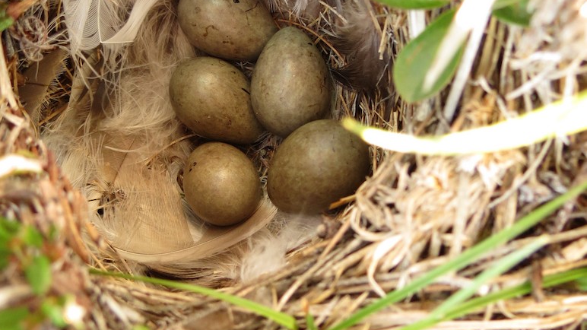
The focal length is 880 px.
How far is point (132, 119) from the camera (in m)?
0.17
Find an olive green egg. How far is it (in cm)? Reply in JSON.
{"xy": [290, 82], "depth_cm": 16.0}
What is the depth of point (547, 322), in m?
0.11
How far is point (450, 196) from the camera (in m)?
0.11
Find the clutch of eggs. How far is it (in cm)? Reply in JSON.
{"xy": [257, 110], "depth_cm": 16.7}
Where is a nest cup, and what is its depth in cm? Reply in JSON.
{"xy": [150, 50], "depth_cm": 17.5}
